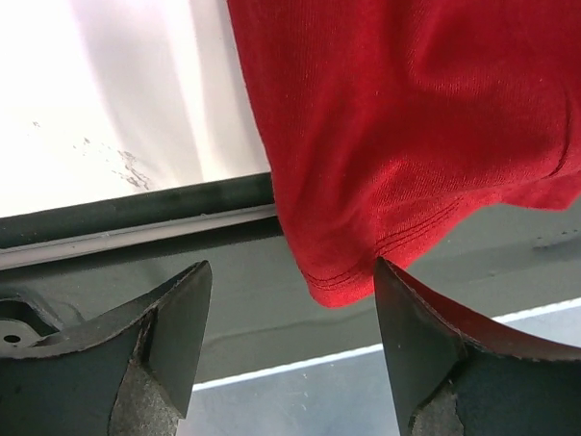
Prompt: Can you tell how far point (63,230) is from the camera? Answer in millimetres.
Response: 143 mm

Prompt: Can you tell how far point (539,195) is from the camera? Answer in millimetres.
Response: 166 mm

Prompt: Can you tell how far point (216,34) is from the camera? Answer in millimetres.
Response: 109 mm

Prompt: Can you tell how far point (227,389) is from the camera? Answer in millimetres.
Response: 246 mm

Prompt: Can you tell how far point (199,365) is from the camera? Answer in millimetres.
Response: 218 mm

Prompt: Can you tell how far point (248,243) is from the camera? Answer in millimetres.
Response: 166 mm

